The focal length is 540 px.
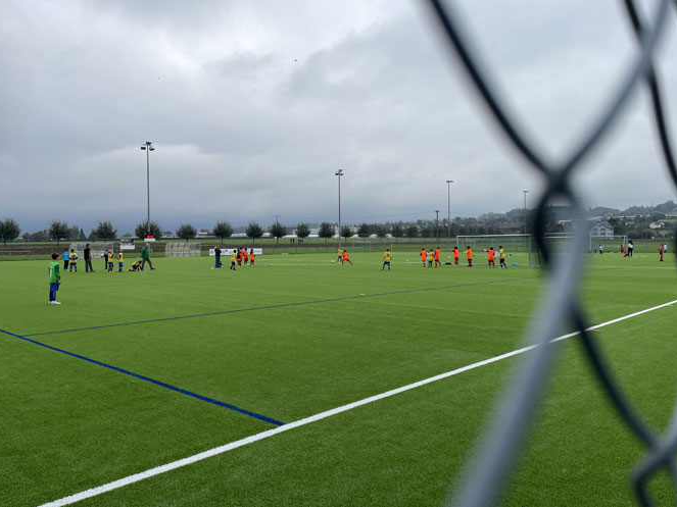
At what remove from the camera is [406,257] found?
171 ft

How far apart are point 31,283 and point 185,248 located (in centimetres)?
3890

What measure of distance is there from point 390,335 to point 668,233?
8.20 m

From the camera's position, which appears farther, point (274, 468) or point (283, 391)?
point (283, 391)

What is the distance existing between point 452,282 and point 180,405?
17426 mm

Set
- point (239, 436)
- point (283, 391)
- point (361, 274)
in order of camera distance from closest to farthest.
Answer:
1. point (239, 436)
2. point (283, 391)
3. point (361, 274)

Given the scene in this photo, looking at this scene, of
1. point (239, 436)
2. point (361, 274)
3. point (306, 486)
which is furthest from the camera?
point (361, 274)

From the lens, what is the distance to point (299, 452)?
462 cm

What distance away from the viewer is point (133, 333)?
34.7 ft

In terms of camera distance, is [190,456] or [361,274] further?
[361,274]

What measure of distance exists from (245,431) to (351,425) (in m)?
1.02

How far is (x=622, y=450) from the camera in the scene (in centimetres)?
466

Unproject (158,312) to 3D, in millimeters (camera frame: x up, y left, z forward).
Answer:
(-1496, 4532, 13509)

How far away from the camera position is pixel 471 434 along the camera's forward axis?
5002 millimetres

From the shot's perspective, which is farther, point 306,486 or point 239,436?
point 239,436

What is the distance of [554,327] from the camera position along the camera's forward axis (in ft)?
2.22

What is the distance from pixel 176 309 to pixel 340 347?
6.66 meters

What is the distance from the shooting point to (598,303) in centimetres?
1424

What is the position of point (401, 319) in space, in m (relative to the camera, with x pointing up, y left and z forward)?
(-1.46, -1.39, 11.80)

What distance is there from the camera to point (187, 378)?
23.2 feet

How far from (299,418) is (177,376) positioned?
2.47m

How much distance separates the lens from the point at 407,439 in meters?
4.90

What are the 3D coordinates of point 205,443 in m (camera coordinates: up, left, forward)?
(-1.72, 1.20, 4.84)
